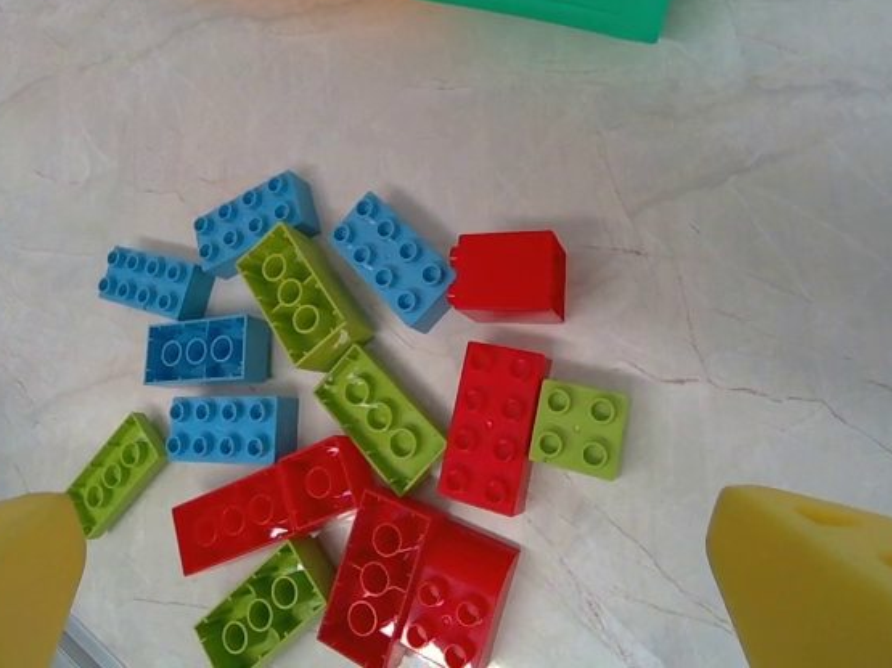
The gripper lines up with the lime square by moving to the right.
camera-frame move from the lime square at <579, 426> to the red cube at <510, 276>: 2.3 cm to the left, 5.6 cm up and 1.2 cm forward
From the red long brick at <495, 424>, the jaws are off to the left as seen in the photo.
